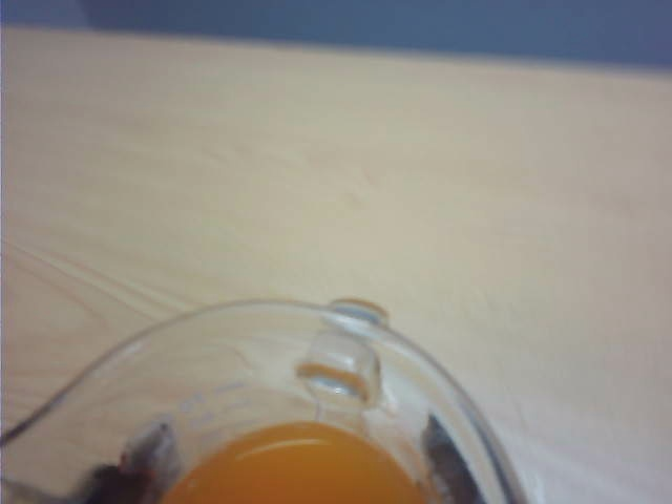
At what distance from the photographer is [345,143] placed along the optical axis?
1.234 feet

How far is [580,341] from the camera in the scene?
0.750 ft

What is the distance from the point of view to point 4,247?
31.5 centimetres

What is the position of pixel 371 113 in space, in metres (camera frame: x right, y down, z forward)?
(0.025, -0.116, 0.407)

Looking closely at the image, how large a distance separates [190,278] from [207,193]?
84 mm

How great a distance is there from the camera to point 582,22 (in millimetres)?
391

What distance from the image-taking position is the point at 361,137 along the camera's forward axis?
381 millimetres

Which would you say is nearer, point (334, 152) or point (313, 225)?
point (313, 225)

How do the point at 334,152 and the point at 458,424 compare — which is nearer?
the point at 458,424

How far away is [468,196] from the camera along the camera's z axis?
315 mm

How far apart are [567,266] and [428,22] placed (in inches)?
11.33

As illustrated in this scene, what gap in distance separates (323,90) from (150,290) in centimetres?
26.1

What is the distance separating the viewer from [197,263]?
289 mm

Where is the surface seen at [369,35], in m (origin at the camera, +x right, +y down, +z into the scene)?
(0.027, -0.215, 0.478)

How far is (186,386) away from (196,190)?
165 millimetres

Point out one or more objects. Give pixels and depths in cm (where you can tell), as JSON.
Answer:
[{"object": "measuring cup", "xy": [347, 362], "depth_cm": 22.6}, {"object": "orange juice", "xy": [299, 466]}]

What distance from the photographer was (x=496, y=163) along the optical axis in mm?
339

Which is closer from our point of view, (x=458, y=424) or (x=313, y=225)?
(x=458, y=424)
